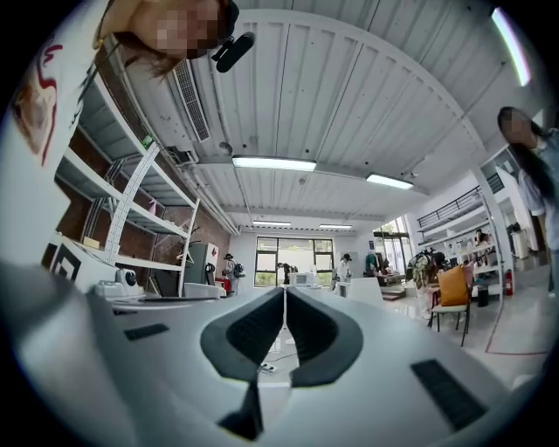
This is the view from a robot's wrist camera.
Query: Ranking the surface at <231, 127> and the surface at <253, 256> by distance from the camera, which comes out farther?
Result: The surface at <253, 256>
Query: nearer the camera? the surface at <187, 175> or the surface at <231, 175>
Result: The surface at <187, 175>
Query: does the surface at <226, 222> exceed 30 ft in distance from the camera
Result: Nope
